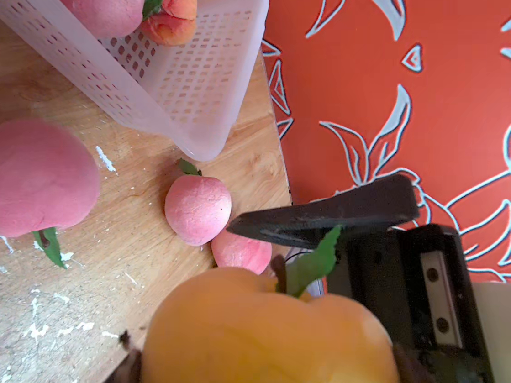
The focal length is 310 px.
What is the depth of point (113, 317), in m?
0.298
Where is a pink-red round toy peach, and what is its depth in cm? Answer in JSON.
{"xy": [199, 198], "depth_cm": 32.6}
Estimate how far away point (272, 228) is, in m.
0.138
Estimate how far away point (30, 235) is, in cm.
23.9
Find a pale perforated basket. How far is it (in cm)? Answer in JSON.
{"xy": [172, 91], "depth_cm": 32.6}
